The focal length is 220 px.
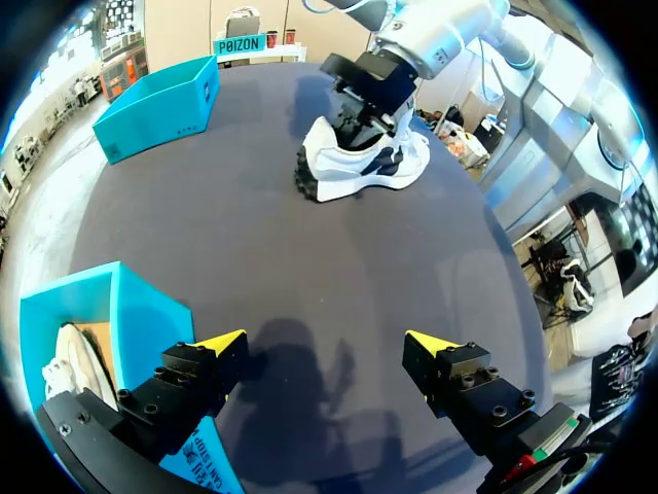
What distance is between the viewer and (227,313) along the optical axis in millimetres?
238

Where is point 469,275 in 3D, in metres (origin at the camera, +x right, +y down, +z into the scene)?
(0.247, 0.041, 0.320)

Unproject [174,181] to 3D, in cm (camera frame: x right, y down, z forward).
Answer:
(-28.6, -13.1, 31.8)

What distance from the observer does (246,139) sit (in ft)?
1.289

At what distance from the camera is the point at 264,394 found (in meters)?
0.201

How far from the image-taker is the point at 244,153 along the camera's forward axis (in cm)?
37.0

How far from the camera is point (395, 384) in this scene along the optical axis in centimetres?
22.7

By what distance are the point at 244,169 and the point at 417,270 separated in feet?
1.107

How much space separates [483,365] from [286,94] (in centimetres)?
72.6

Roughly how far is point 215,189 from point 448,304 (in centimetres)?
41.7

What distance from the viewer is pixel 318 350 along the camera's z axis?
23.7 cm

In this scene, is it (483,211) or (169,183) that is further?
(483,211)

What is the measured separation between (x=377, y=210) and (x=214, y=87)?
614 mm

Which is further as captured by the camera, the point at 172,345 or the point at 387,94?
the point at 387,94

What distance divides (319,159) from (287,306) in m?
0.201

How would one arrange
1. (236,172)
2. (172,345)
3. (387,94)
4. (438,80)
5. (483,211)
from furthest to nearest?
(438,80)
(483,211)
(236,172)
(387,94)
(172,345)

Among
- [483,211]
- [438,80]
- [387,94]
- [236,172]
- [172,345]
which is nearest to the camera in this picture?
[172,345]

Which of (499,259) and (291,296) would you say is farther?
(499,259)

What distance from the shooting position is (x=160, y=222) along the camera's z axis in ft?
0.907

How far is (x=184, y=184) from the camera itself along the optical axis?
0.318 metres

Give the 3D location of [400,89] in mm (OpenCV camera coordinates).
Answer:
(90, -201, 203)

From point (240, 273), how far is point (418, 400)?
11.45 inches

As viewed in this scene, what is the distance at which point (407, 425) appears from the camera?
200 mm
